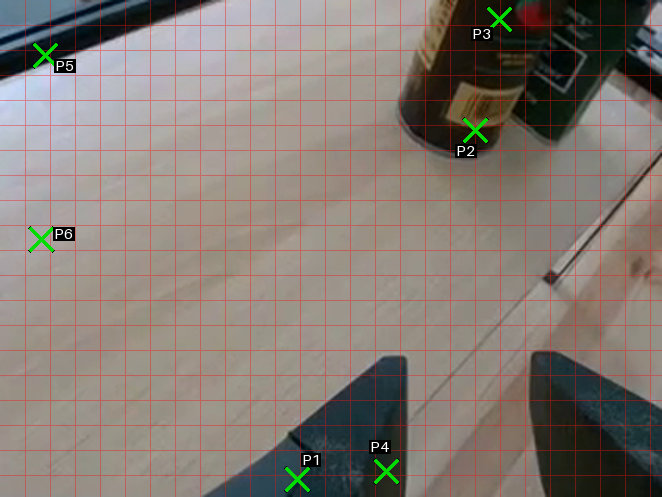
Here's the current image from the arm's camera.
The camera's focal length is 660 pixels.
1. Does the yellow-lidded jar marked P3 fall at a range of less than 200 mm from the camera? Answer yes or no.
No
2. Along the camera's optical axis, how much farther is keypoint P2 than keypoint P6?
55 mm
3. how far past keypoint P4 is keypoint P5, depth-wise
392 mm
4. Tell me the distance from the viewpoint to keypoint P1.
64 mm
